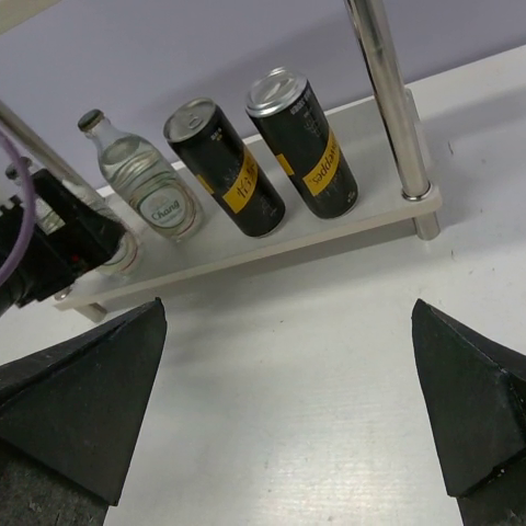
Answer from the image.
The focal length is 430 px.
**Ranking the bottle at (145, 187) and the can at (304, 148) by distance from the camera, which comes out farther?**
the bottle

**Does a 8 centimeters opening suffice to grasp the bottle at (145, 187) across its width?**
yes

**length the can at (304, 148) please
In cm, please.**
roughly 14.9 centimeters

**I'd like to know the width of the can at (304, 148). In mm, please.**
roughly 54 millimeters

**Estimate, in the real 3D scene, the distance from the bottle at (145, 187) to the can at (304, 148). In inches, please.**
roughly 7.5 inches

